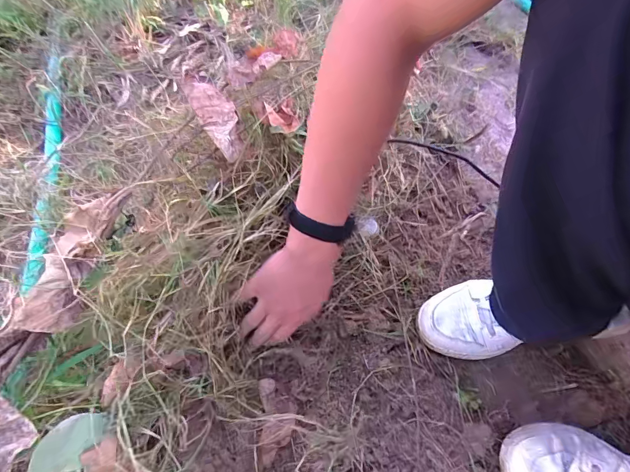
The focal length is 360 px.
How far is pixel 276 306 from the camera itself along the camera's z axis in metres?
0.458

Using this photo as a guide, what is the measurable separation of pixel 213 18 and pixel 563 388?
1100mm

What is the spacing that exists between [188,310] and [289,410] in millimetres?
186

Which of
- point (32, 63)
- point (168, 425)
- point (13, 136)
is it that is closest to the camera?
point (168, 425)

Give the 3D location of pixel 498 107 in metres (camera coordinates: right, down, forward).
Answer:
(0.398, -0.278, 0.776)

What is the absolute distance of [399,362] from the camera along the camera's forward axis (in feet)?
1.664

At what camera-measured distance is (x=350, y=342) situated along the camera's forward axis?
52.3cm

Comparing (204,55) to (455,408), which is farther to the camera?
(204,55)

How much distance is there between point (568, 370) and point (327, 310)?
352mm

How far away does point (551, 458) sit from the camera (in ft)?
1.360

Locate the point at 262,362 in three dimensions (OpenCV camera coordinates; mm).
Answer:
(-75, 183, 514)

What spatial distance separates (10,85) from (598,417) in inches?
49.97

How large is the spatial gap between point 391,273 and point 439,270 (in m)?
0.086

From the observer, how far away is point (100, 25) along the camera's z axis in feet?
2.943

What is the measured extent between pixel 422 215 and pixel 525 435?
36.0 cm

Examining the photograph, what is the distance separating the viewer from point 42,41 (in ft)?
2.621

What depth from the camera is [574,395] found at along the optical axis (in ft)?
1.564

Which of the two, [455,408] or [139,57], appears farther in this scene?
[139,57]

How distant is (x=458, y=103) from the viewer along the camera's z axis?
0.776 m

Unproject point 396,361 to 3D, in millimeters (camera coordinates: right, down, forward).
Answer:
(116, 179, 507)

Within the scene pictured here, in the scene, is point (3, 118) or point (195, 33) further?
point (195, 33)

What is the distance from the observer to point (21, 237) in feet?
1.907

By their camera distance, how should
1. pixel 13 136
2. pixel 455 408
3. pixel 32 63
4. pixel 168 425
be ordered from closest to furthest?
pixel 168 425
pixel 455 408
pixel 13 136
pixel 32 63
